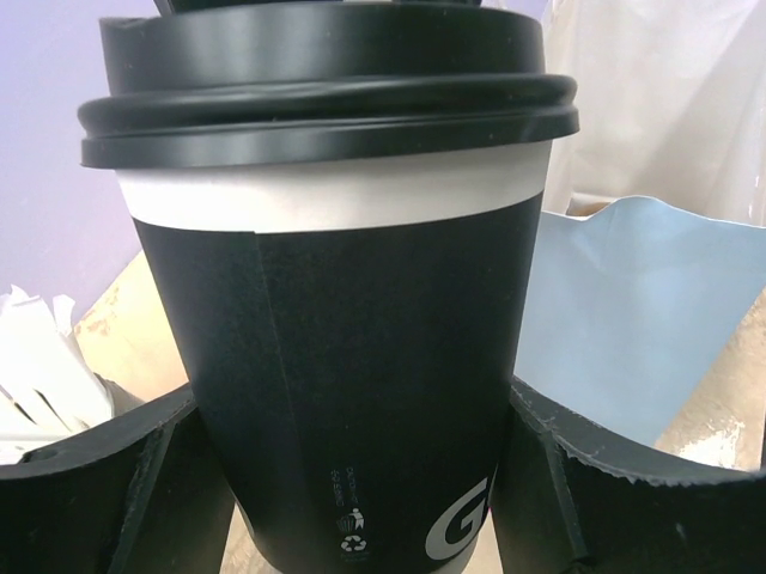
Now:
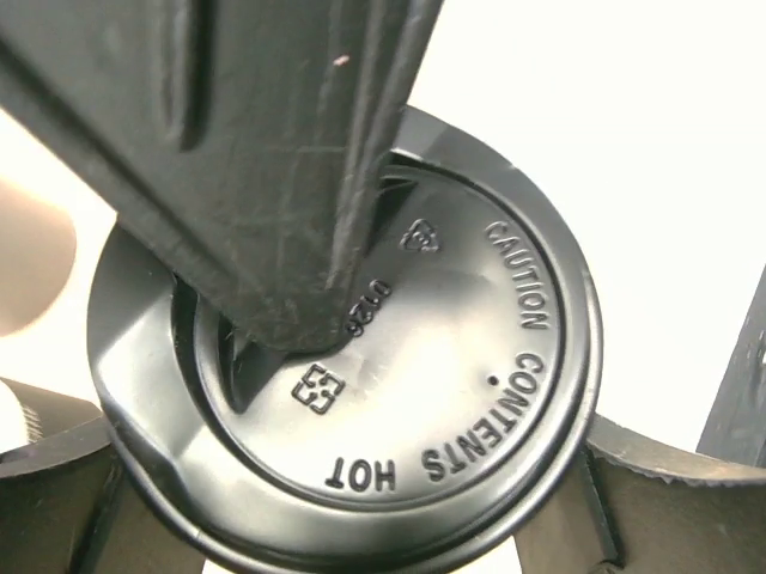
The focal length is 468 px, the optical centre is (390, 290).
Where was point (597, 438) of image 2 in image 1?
on the gripper
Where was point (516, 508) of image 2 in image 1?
moved
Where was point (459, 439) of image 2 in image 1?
out of view
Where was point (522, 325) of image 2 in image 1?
out of view
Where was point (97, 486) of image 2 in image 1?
on the gripper
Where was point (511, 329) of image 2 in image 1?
out of view
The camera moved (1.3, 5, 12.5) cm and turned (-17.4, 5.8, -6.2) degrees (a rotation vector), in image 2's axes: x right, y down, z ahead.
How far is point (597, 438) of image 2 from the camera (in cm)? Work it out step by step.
Same point in image 1: it moves with the camera, so can't triangulate
Depth ≈ 8.4 cm
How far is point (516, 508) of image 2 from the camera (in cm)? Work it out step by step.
Same point in image 1: it moved, so can't triangulate
Depth ≈ 6.7 cm
